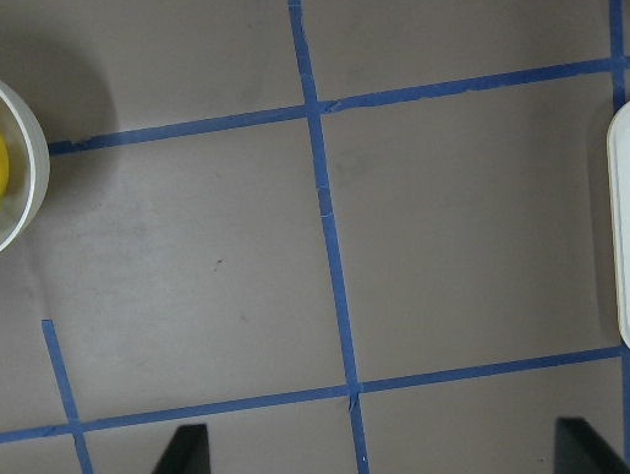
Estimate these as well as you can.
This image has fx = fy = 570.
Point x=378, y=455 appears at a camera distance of 51.2 cm.
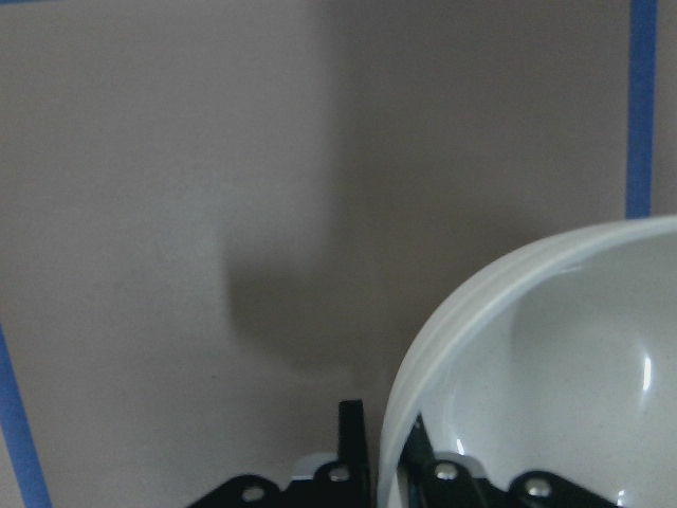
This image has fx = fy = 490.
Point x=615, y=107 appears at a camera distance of 17.3 cm.
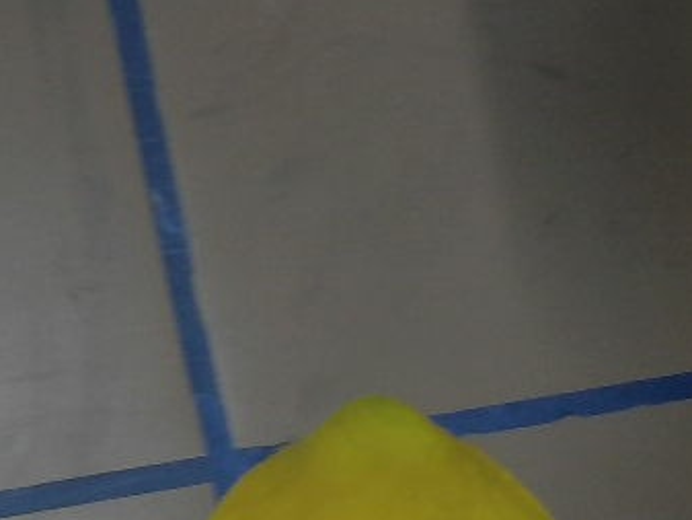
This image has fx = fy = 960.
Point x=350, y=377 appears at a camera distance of 32.6 cm.
